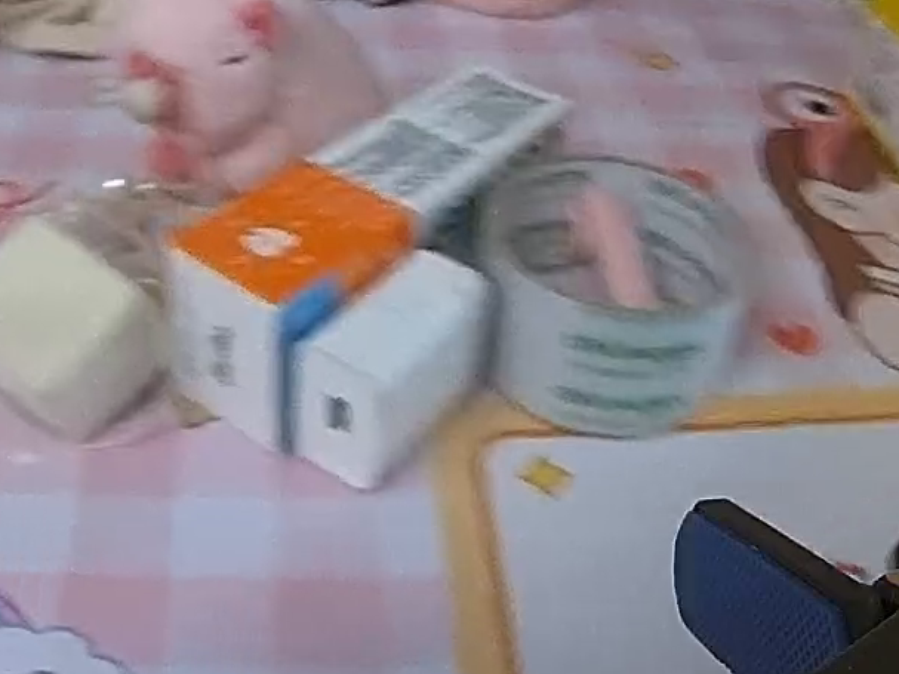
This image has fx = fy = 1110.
(1) Treating the picture as a map oriented with north at the top, which is further south: the pink plush pig at pixel (234, 68) or the cream cube at pixel (52, 328)?
Solution: the cream cube
(2) Between the claim that the white charger block at pixel (390, 365) is further left than the cream cube at pixel (52, 328) and the claim that the cream cube at pixel (52, 328) is further left than the white charger block at pixel (390, 365), which is correct, the second claim or the first claim?
Solution: the second claim
(3) If this photo were flipped left-to-right, would the white charger block at pixel (390, 365) appear to the left or right of the pink plush pig at pixel (234, 68)?
Solution: left
(4) If the right half of the photo were blacked out, could you still see the cream cube at pixel (52, 328)?
Solution: yes
(5) Pulling the pink plush pig at pixel (234, 68) to centre it in the picture: is the leading edge its left or right side?
Solution: right
